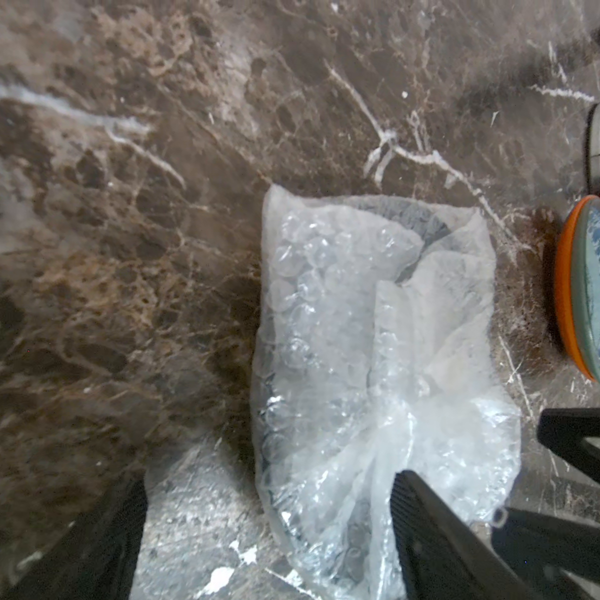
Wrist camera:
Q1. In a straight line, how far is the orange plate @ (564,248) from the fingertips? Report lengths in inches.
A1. Distance is 11.7 in.

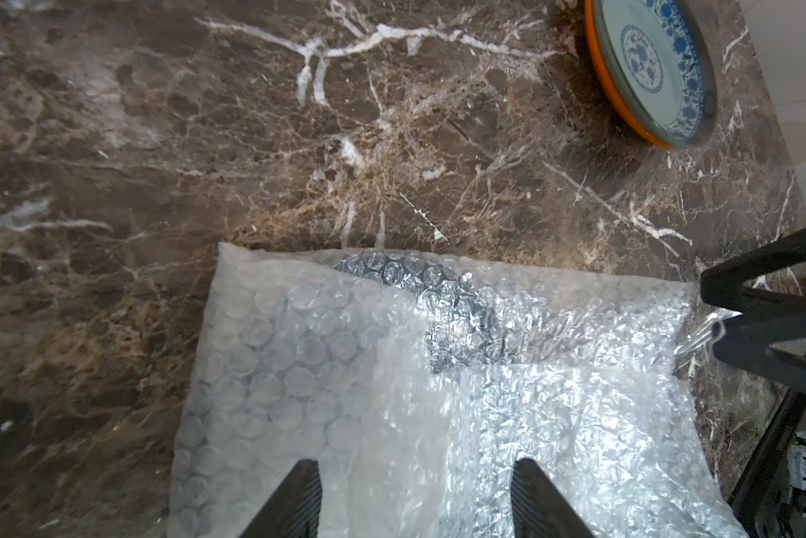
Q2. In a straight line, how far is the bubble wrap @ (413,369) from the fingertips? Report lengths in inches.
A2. Distance is 1.5 in.

